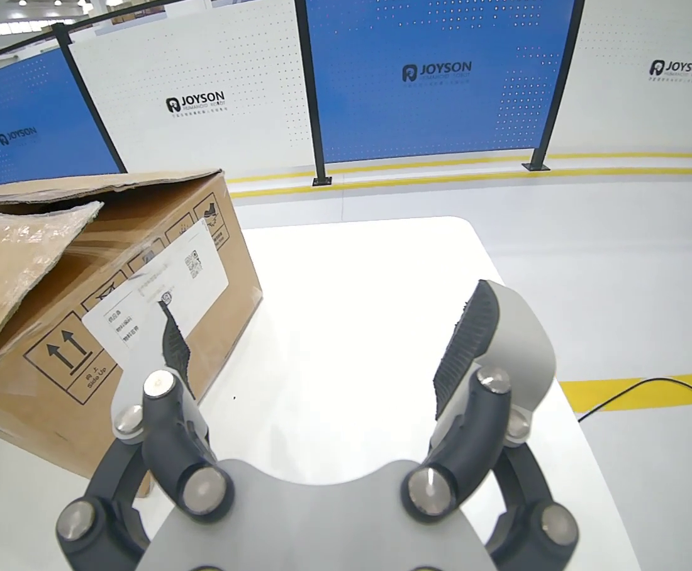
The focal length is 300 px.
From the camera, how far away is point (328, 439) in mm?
249

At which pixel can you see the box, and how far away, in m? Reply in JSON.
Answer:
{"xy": [126, 290], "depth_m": 0.196}

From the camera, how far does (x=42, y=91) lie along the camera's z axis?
5.632 ft

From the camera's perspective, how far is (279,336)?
33.0cm

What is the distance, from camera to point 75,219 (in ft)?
0.56

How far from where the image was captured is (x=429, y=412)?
0.26 meters

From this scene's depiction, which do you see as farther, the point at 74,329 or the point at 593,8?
the point at 593,8

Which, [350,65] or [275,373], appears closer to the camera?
[275,373]

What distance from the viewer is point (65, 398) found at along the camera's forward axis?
0.17 metres

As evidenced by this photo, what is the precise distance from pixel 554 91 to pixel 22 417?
8.271ft

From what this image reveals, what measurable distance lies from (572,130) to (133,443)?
103.39 inches

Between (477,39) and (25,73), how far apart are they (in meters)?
2.82

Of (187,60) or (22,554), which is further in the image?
(187,60)

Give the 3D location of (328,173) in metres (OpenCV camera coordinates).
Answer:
(-0.138, -0.803, 2.200)

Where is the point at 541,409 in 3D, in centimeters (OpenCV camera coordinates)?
(15.8, 10.1, 25.2)

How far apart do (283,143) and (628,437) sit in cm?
219.9

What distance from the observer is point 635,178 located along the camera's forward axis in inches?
73.83

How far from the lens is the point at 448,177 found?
201.3 cm
